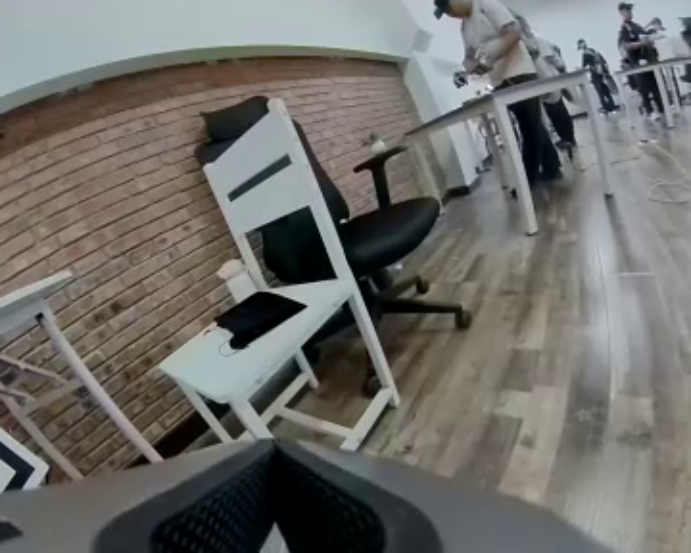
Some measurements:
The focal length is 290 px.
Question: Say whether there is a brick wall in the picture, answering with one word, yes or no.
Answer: Yes

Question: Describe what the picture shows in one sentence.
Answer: A tilted view of a room with a white chair holding a dark item, a black office chair by a brick wall, and people standing near tables on a wood-look floor.

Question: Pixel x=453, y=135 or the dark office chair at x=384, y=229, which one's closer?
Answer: It's the dark office chair at x=384, y=229.

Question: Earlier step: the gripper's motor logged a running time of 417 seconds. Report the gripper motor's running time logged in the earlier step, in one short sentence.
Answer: The logged running time was 417 seconds.

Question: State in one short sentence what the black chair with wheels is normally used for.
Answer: It is normally used for sitting at a desk.

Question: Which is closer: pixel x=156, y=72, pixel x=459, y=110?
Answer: Pixel x=156, y=72 is nearer the lens.

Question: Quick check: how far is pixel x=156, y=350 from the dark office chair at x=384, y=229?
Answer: The distance is about 88.5 centimetres.

